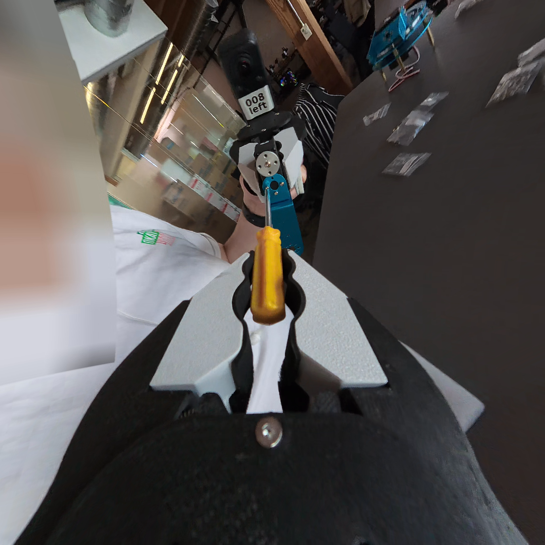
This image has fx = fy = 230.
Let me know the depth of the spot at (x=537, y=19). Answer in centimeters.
31.8 centimeters.
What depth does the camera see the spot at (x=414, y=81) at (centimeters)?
It's 46.7 centimeters away.
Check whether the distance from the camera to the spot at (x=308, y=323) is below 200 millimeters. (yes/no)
Yes
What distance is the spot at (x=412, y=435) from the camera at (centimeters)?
5.3 centimeters from the camera.
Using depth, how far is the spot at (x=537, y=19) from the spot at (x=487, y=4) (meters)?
Around 0.180 meters, point to point.
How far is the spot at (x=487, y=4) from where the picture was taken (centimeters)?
Approximately 42.2 centimeters.
